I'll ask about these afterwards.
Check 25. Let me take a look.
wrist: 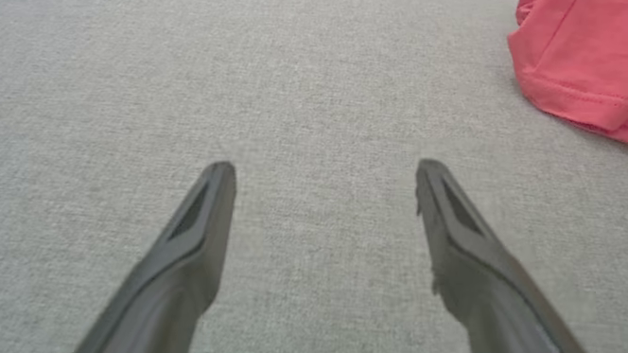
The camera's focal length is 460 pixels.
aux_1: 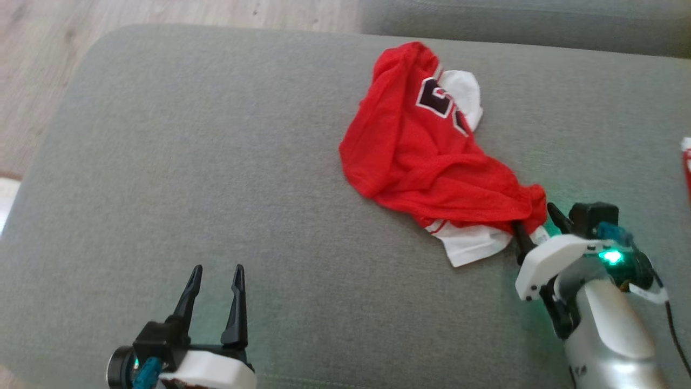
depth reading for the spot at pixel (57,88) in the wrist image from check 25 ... 23.9 centimeters
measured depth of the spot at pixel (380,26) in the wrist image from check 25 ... 31.5 centimeters
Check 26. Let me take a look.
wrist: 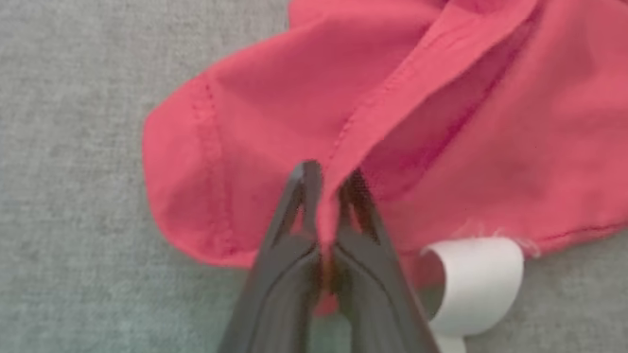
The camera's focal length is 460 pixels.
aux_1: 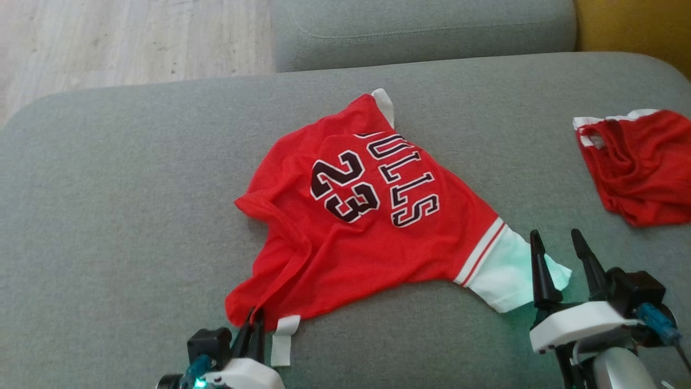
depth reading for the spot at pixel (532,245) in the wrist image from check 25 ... 19.1 centimeters
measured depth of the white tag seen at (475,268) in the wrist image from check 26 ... 10.1 centimeters
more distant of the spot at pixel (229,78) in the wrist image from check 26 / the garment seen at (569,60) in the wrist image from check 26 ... the garment seen at (569,60) in the wrist image from check 26
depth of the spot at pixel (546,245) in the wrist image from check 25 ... 19.1 centimeters
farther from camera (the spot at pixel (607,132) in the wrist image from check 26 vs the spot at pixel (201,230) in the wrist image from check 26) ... the spot at pixel (607,132) in the wrist image from check 26
